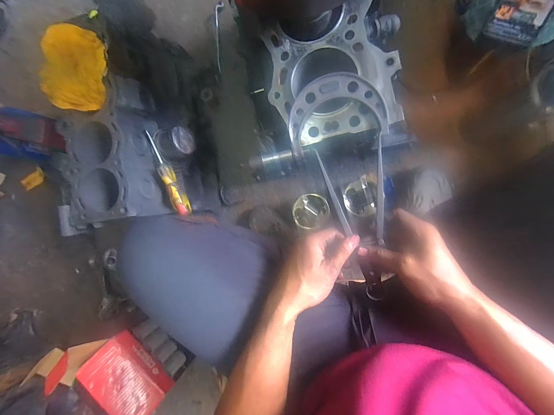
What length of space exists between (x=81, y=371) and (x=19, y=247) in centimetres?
61.4

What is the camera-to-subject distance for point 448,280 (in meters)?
0.272

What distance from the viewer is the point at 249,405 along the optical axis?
0.268 meters

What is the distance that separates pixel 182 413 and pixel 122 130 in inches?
33.53

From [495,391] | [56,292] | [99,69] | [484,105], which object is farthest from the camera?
[56,292]

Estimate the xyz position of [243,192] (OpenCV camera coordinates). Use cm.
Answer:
(-9.6, -4.3, 70.7)

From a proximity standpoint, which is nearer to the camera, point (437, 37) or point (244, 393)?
point (244, 393)

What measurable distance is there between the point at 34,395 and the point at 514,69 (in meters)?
1.405

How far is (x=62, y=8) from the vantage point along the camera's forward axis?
770 mm

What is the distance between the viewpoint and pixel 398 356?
0.889 ft

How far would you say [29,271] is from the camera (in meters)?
0.843

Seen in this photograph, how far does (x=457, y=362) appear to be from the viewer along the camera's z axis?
0.274 metres

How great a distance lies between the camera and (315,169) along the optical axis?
65.5 centimetres

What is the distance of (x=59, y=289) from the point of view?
82.9cm

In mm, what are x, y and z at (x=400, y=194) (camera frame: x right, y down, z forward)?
(305, -31, 601)

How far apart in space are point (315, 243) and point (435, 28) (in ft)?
2.226

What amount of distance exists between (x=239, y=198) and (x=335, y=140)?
1.024 feet

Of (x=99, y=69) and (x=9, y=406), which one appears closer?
(x=99, y=69)

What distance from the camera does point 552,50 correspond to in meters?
0.499

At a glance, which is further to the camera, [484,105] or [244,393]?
[484,105]

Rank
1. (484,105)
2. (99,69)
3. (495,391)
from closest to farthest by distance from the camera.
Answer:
(495,391), (99,69), (484,105)

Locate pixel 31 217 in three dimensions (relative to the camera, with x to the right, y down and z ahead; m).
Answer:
(-0.797, 0.033, 0.790)

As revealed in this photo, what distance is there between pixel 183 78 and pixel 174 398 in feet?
3.130
